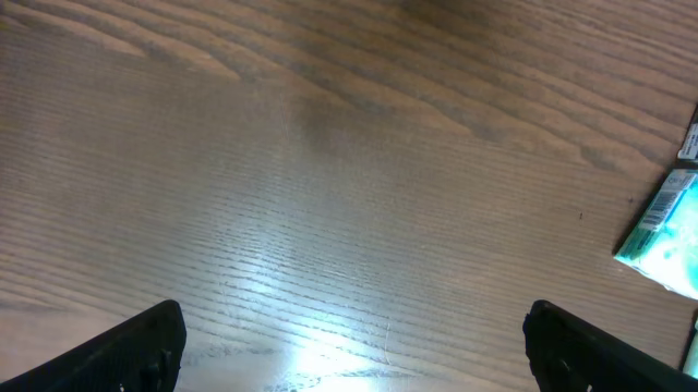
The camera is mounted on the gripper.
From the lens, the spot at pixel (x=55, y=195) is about 240 millimetres away.
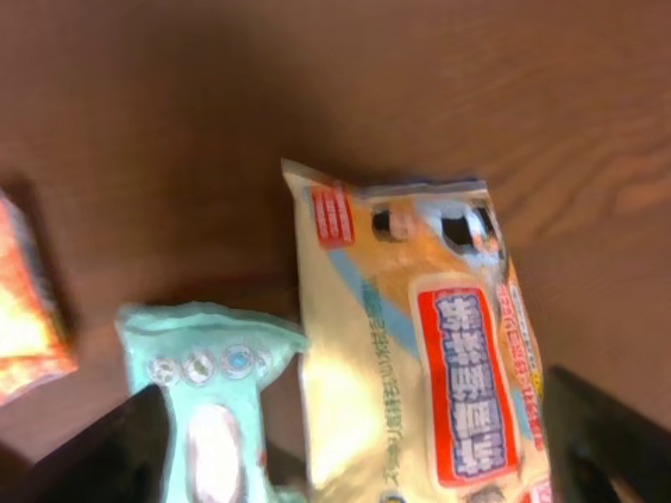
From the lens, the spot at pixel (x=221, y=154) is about 236 millimetres away.
